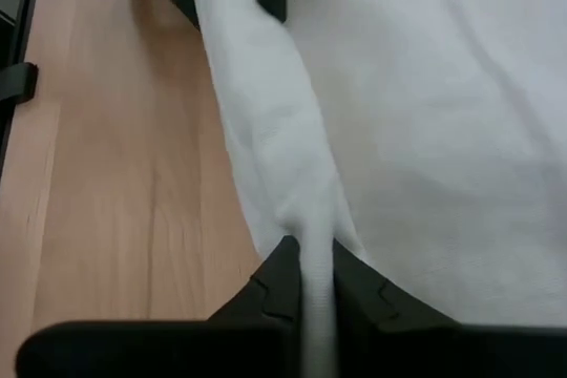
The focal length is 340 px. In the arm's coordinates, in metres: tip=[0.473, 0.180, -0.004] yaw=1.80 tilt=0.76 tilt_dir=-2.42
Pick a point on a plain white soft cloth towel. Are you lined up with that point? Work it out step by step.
Plain white soft cloth towel: pixel (450, 92)
Where the gripper would land if lowered vertically: (316, 249)
Offset right in the image ≈ 0.047 m
Offset up in the image ≈ 0.048 m
Image right, in the arm's axes = (cos(yaw), sin(yaw)) = (cos(1.80), sin(1.80)) = (-0.227, 0.974)
Image up, in the arm's axes = (-sin(yaw), cos(yaw)) = (-0.974, -0.227)
Move = offset right · image right + offset up · image up = 0.047 · (-0.227, 0.974) + 0.048 · (-0.974, -0.227) = (-0.057, 0.035) m
Goal = tip + move = (0.473, 0.180) + (-0.057, 0.035) = (0.416, 0.215) m
Length of the move = √((-0.057)² + 0.035²) = 0.067 m
Lined up (within 0.02 m)? 0.067 ≥ 0.02, so no
